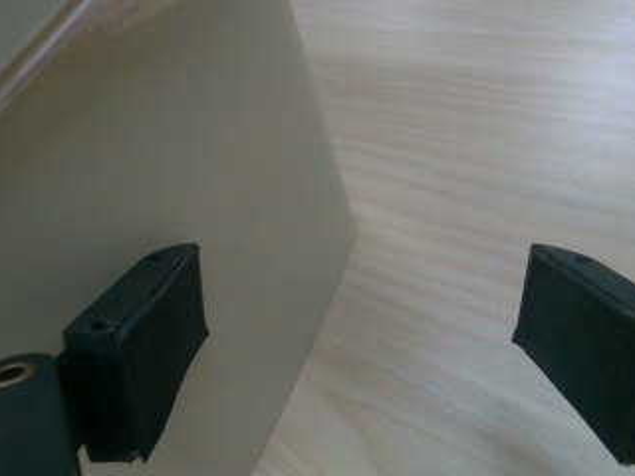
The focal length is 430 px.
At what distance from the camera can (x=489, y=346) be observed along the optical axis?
0.491 ft

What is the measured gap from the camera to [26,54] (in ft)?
0.204

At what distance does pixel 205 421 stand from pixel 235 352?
1.9cm

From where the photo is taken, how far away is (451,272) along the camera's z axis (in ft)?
0.557

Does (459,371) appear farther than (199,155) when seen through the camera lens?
Yes

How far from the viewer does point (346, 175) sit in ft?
0.708

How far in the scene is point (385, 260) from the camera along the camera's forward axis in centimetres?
18.1

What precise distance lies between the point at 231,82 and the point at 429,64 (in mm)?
187

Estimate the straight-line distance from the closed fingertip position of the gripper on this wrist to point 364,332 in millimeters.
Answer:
61

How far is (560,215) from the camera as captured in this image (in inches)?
6.70

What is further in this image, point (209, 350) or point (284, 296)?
point (284, 296)

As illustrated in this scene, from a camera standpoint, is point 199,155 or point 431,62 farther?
point 431,62

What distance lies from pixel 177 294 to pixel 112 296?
0.039 feet

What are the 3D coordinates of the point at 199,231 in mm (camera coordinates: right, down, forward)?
(-26, -2, 94)

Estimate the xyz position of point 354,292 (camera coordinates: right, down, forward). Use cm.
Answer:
(1.5, 2.2, 17.7)

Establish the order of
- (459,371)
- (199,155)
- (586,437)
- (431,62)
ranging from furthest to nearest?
(431,62) > (459,371) > (586,437) > (199,155)

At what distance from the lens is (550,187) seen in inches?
7.02

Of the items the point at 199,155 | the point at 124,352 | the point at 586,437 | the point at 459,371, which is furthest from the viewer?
the point at 459,371

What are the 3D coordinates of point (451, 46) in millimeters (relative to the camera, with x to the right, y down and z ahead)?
(78, -112, 250)

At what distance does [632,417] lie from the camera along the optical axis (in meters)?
0.069

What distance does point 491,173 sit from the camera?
0.191 metres

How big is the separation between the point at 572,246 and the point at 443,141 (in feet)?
0.256

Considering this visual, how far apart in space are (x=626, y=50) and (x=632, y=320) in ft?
0.669

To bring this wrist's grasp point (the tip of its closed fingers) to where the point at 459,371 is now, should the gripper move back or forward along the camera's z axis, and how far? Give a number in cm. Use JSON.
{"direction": "forward", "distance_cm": 3.6}

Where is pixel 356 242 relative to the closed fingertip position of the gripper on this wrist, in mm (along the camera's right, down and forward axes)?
(7, -6, 79)

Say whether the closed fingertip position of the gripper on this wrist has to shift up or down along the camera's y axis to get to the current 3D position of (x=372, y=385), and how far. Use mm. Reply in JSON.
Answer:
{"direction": "down", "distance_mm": 44}
